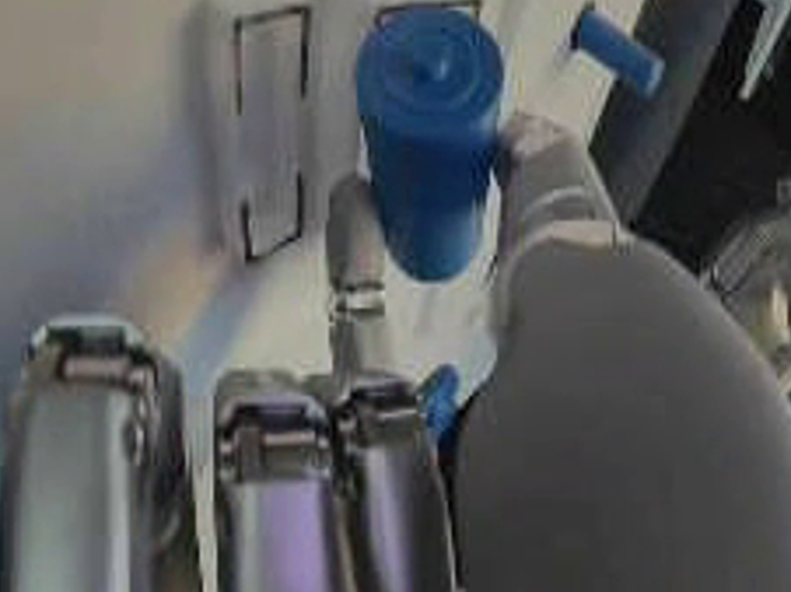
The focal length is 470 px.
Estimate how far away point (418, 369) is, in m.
0.29
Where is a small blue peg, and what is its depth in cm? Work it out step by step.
Location: (617, 47)
Endpoints: (579, 23), (660, 84)
Apparent size = sqrt((660 - 579)**2 + (84 - 23)**2) = 101 px
Actual size ~ 4.3 cm
Depth = focal length * actual size / apparent size = 470 * 4.3 / 101 = 20.0 cm
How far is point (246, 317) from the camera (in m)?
0.14
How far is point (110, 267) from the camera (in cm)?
9.2
